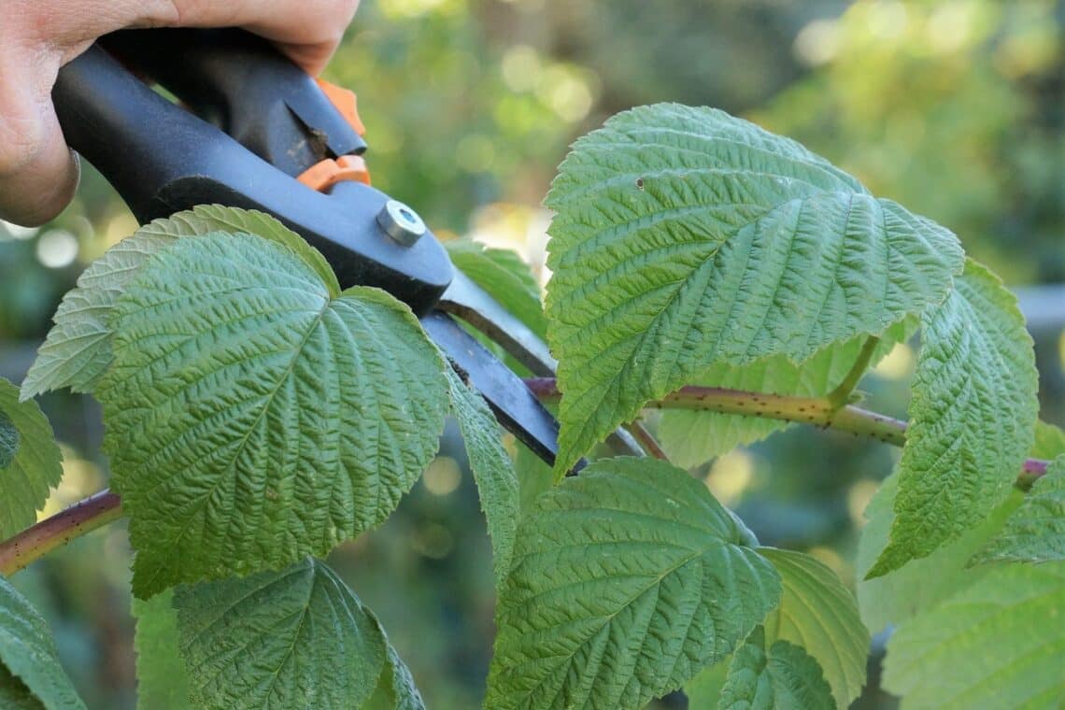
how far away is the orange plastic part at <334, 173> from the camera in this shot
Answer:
452 mm
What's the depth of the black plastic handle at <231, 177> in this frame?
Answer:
418 mm
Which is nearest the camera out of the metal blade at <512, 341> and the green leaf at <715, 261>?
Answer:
the green leaf
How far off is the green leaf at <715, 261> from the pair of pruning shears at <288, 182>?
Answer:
104 mm
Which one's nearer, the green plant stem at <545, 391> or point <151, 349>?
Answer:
point <151, 349>
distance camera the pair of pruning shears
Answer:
426 mm
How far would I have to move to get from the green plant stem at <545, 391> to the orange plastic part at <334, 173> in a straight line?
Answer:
74 mm
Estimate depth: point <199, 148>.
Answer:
422 mm
